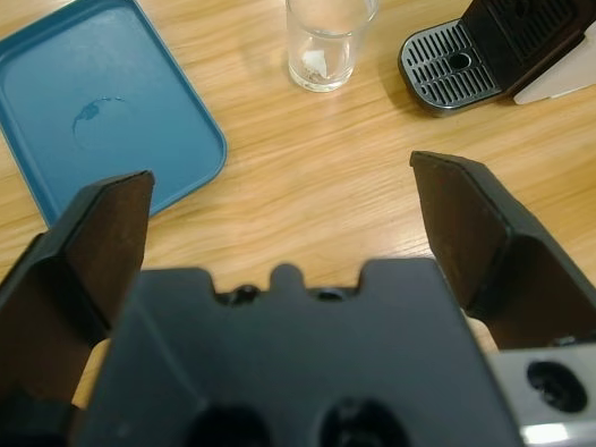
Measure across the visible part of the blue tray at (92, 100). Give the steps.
True span: about 17.3 cm
Edges: (16, 160), (182, 71)
Span in pixels = sqrt((182 - 16)^2 + (160 - 71)^2) = 188 px
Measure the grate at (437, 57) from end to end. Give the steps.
True span: about 8.2 cm
Edges: (422, 31), (465, 105)
Span in pixels = sqrt((465 - 422)^2 + (105 - 31)^2) = 86 px
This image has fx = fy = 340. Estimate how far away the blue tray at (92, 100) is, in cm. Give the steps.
Distance = focal length * true span / span in pixels = 340 * 17.3 / 188 = 31.3 cm
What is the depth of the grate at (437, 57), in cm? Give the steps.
Distance = focal length * true span / span in pixels = 340 * 8.2 / 86 = 32.4 cm
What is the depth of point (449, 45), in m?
0.314
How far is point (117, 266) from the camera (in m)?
0.094
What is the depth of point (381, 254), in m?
0.295
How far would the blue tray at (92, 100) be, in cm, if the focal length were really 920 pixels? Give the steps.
Distance = focal length * true span / span in pixels = 920 * 17.3 / 188 = 84.7 cm
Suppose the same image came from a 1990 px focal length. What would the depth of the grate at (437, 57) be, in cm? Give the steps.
Distance = focal length * true span / span in pixels = 1990 * 8.2 / 86 = 189.7 cm
